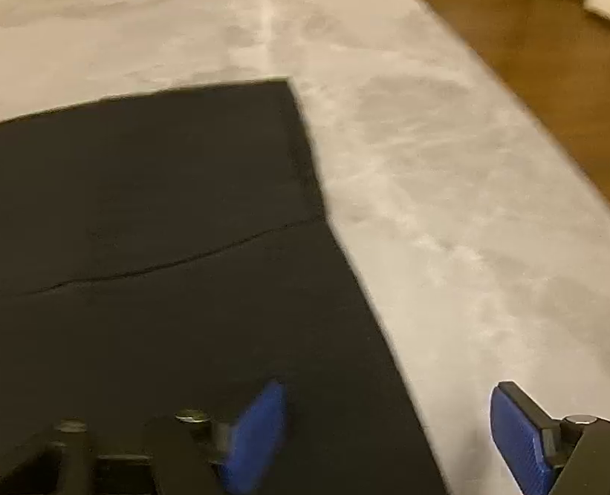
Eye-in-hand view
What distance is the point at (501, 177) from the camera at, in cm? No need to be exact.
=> The point at (501, 177) sits about 23 cm away.
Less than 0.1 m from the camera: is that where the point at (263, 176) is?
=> No
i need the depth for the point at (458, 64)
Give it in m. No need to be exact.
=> Somewhere near 0.29 m.
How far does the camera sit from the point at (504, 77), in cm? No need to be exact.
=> Depth: 108 cm.
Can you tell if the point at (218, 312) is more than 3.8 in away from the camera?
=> Yes
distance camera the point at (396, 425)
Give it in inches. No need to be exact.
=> Somewhere near 6 in.
